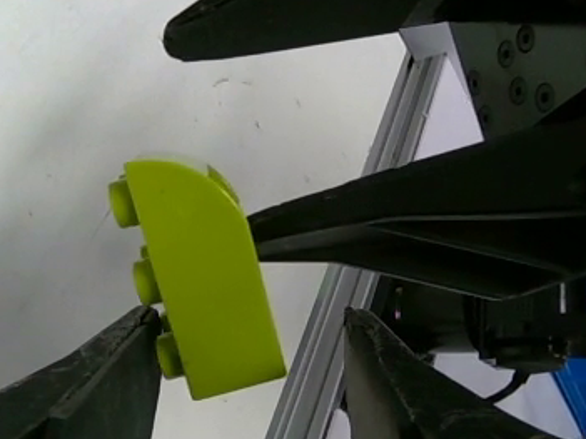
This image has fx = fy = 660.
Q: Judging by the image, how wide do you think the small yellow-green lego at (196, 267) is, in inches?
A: 1.0 inches.
